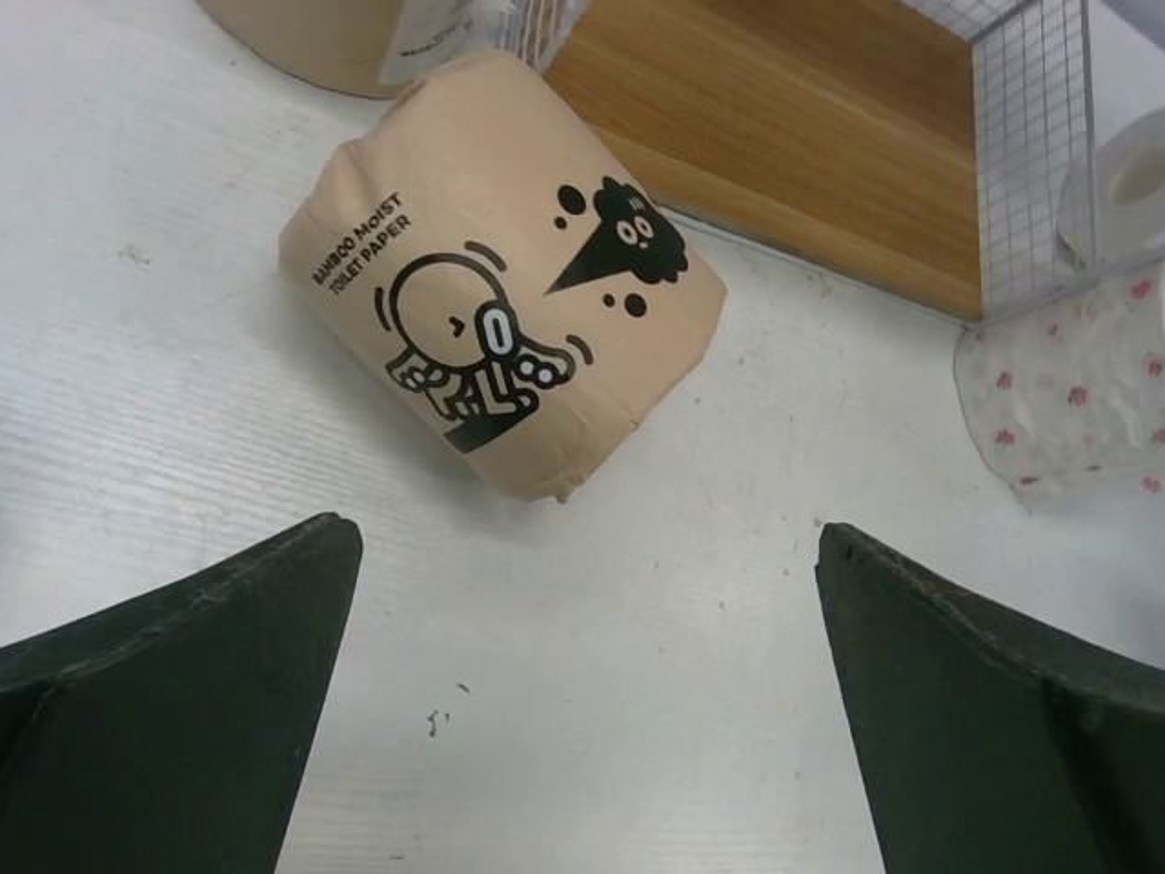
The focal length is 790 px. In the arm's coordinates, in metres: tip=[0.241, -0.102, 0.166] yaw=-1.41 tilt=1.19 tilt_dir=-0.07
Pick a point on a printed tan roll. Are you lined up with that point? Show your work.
Printed tan roll: at (488, 259)
Going straight down, the gripper lands at: (385, 585)
Error right in the image ≈ -0.001 m
Error up in the image ≈ 0.084 m
Image right, in the arm's axes = (cos(yaw), sin(yaw)) = (cos(-1.41), sin(-1.41)) = (0.160, -0.987)
Image up, in the arm's axes = (-sin(yaw), cos(yaw)) = (0.987, 0.160)
Move = error right × image right + error up × image up = -0.001 × (0.160, -0.987) + 0.084 × (0.987, 0.160) = (0.083, 0.014) m
Goal = tip + move = (0.241, -0.102) + (0.083, 0.014) = (0.324, -0.088) m
Distance to move = √(0.083² + 0.014²) = 0.084 m
Lined up (within 0.02 m)? 0.084 ≥ 0.02, so no
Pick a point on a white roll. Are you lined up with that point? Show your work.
White roll: at (1127, 383)
Going straight down, the gripper lands at: (385, 585)
Error right in the image ≈ 0.313 m
Error up in the image ≈ 0.099 m
Image right, in the arm's axes = (cos(yaw), sin(yaw)) = (cos(-1.41), sin(-1.41)) = (0.160, -0.987)
Image up, in the arm's axes = (-sin(yaw), cos(yaw)) = (0.987, 0.160)
Move = error right × image right + error up × image up = 0.313 × (0.160, -0.987) + 0.099 × (0.987, 0.160) = (0.148, -0.293) m
Goal = tip + move = (0.241, -0.102) + (0.148, -0.293) = (0.389, -0.395) m
Distance to move = √(0.148² + (-0.293)²) = 0.328 m
Lined up (within 0.02 m)? 0.328 ≥ 0.02, so no
